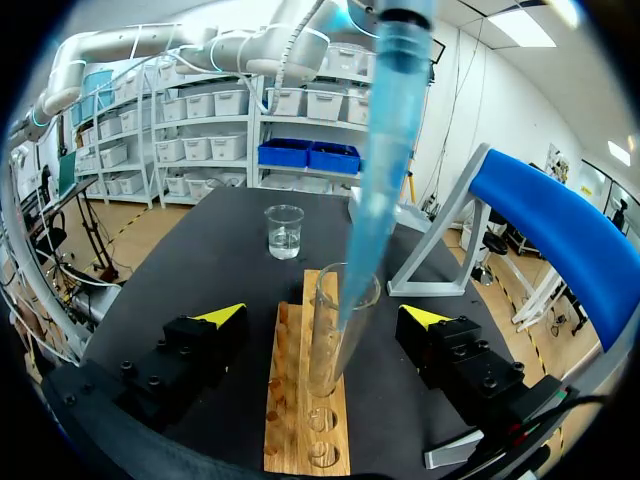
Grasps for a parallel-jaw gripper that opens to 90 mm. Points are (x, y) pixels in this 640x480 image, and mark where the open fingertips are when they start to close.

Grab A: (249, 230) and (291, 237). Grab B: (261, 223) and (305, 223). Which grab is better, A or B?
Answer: B

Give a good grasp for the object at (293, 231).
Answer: [[259, 227], [308, 228]]

